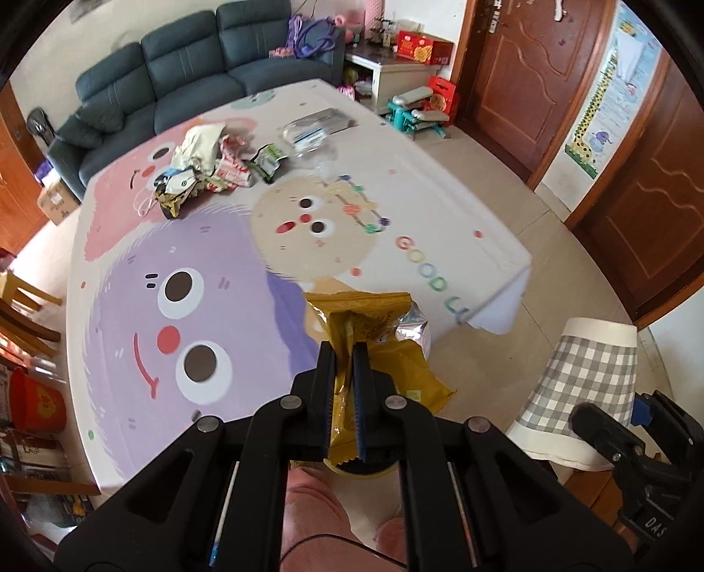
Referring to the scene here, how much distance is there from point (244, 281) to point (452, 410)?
2.667 feet

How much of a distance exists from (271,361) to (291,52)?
7.432ft

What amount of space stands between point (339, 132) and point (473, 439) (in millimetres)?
469

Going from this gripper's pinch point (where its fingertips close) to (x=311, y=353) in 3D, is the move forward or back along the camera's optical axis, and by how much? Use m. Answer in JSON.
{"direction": "forward", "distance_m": 0.103}

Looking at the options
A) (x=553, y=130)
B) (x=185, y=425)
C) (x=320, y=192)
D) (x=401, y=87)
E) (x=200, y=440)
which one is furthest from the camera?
(x=401, y=87)

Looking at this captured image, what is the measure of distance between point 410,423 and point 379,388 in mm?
19

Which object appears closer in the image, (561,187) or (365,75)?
(561,187)

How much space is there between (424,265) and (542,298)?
1.07 m

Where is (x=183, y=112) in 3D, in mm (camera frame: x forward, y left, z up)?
(1203, 999, 1019)

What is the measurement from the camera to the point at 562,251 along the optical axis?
44.11 inches

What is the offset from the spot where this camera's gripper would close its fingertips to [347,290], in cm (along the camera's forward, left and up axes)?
(13.5, -0.2, 2.3)

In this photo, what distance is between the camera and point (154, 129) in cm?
117.1

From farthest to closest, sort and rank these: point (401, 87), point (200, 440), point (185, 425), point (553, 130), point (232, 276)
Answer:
point (401, 87)
point (553, 130)
point (232, 276)
point (185, 425)
point (200, 440)

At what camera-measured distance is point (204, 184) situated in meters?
0.32

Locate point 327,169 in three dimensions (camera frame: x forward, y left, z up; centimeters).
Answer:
(36.2, 2.5, 15.5)

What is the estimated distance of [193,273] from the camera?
276 mm

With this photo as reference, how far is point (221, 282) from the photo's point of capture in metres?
0.27

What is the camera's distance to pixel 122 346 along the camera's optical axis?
22.7 centimetres

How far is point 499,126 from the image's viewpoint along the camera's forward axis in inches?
61.65

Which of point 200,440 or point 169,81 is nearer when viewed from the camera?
point 200,440

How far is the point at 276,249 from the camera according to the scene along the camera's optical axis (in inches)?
11.46

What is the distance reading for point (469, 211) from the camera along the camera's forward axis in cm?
32.3

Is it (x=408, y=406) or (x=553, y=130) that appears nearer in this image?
(x=408, y=406)

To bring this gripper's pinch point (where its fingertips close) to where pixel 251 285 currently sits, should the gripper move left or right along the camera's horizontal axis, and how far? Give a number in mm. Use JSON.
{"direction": "left", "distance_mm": 98}

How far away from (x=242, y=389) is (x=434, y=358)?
787 millimetres

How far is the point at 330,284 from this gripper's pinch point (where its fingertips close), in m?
0.14

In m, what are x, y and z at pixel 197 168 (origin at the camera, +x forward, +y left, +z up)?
(0.320, 0.210, 0.156)
